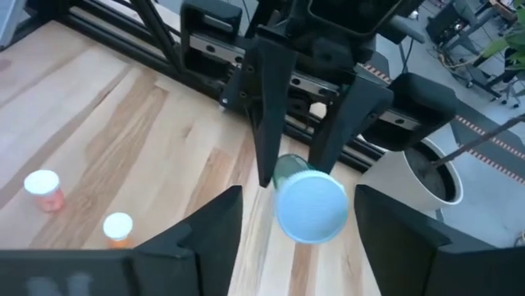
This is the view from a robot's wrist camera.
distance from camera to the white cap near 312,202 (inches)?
Roughly 3.7 in.
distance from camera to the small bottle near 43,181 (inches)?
Roughly 10.1 in.
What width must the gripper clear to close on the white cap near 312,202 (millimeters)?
It's about 27 mm across.
